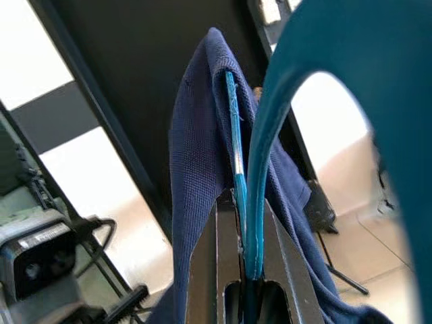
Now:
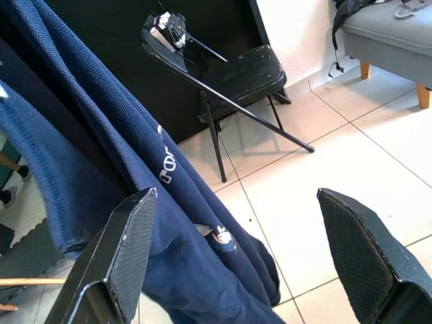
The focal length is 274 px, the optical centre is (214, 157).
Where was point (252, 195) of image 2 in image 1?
out of view
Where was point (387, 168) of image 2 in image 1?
out of view
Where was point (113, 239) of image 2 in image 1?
on the gripper
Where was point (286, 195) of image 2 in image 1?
out of view
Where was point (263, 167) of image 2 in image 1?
hidden
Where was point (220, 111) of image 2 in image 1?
hidden
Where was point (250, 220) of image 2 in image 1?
out of view
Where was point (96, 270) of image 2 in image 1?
on the gripper
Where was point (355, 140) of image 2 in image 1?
hidden
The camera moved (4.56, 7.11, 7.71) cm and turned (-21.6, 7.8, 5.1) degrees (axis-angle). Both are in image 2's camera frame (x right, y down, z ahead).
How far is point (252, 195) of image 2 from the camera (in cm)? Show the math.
Match in image 1: out of view, so can't triangulate
Estimated depth ≈ 116.7 cm
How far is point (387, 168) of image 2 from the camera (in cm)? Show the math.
Match in image 1: out of view, so can't triangulate
Estimated depth ≈ 96.3 cm
